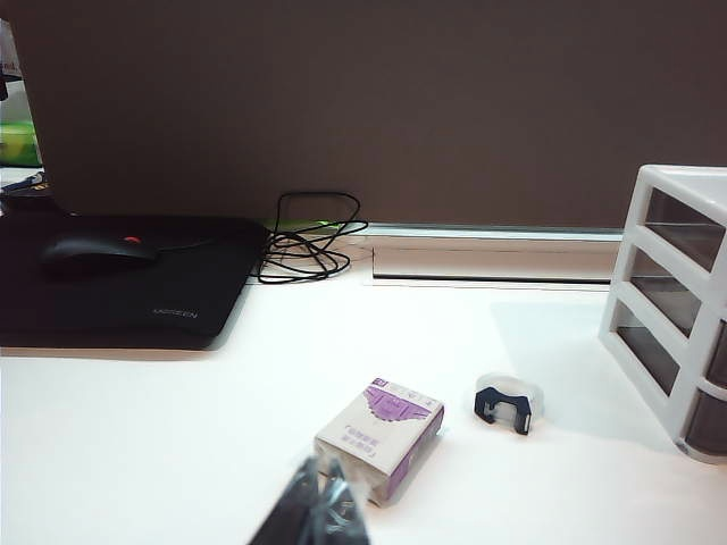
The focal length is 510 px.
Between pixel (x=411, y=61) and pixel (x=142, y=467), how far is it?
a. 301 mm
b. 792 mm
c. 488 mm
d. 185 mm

c. 488 mm

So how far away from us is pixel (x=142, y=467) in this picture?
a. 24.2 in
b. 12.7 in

b. 12.7 in

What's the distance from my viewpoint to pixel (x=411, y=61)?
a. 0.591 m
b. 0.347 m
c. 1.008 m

a. 0.591 m

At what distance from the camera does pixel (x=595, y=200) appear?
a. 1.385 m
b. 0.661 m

b. 0.661 m

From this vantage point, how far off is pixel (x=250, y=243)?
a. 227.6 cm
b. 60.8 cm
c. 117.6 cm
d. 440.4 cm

b. 60.8 cm

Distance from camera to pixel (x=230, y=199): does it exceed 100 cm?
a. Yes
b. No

b. No

